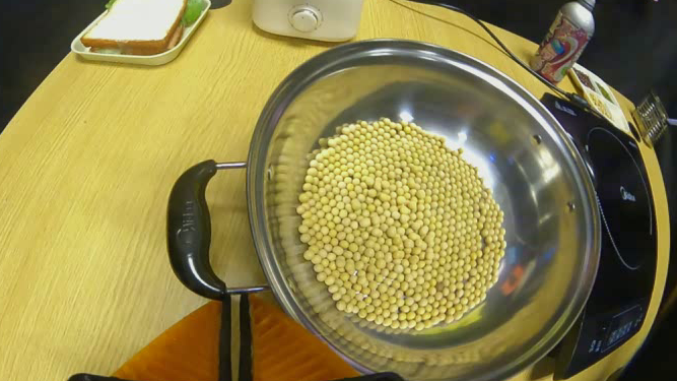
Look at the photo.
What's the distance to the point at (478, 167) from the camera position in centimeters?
26.7 cm
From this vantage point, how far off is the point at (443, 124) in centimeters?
26.9 cm
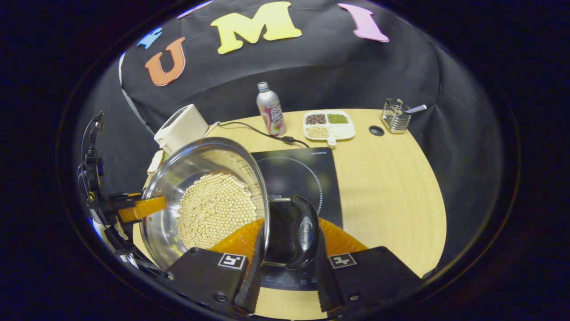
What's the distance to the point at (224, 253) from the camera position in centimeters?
7.1 cm
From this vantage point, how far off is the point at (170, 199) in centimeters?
21.5 cm
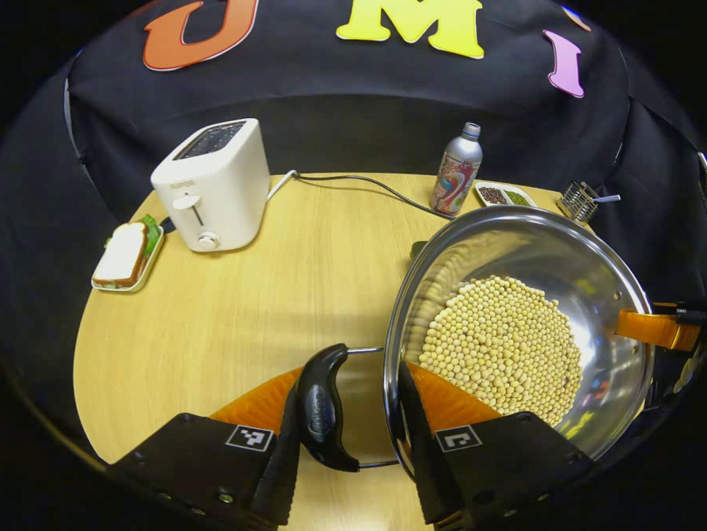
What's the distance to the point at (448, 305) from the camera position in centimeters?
20.3 cm
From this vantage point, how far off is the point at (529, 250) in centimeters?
19.4 cm
